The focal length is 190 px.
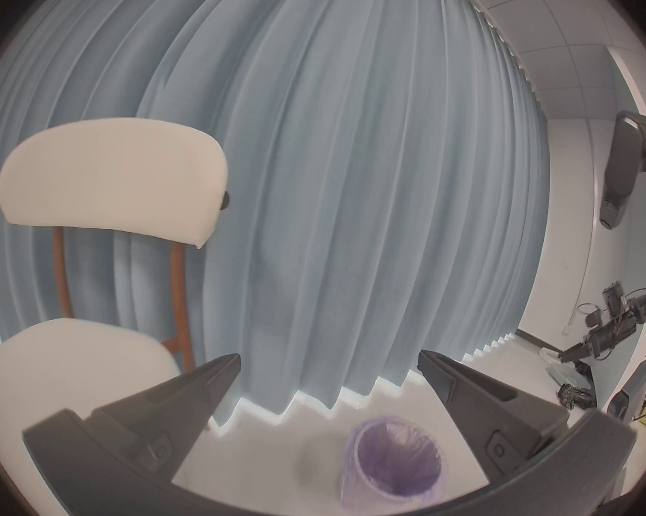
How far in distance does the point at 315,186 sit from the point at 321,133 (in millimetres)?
130

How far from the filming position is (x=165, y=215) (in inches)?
8.40

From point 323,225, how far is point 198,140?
1.185 feet

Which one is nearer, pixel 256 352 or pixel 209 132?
pixel 209 132

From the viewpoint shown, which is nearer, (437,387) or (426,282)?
(437,387)

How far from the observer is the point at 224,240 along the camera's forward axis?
36.8 cm

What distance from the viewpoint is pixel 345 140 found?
482mm

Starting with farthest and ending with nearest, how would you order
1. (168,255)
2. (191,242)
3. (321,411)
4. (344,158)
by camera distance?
1. (321,411)
2. (344,158)
3. (168,255)
4. (191,242)

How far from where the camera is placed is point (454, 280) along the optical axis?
0.741 metres

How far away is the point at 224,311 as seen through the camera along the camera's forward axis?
39.3cm

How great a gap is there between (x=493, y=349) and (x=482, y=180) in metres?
1.415

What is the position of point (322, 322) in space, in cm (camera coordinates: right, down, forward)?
(-0.2, 20.7, 59.4)

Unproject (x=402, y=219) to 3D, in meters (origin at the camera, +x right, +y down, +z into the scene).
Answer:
(0.252, -0.124, 0.577)

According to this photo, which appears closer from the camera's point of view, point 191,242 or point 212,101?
point 191,242

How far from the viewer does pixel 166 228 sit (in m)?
0.221

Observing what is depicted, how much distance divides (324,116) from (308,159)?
0.114 meters

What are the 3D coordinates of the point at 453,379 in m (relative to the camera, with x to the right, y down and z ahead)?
(0.053, 0.050, 0.060)

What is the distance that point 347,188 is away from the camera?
0.518 m

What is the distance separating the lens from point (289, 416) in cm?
55.9

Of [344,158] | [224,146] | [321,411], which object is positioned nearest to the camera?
[224,146]

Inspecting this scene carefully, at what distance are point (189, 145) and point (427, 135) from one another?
2.138 feet

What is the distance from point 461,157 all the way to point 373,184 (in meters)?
0.428

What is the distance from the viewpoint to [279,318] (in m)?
0.480
